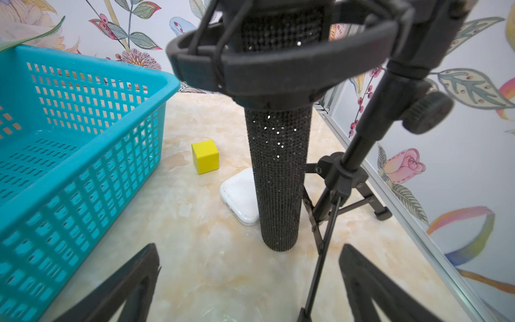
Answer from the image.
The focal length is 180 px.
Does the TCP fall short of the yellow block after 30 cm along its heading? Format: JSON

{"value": false}

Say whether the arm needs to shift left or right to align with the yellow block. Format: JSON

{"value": "left"}

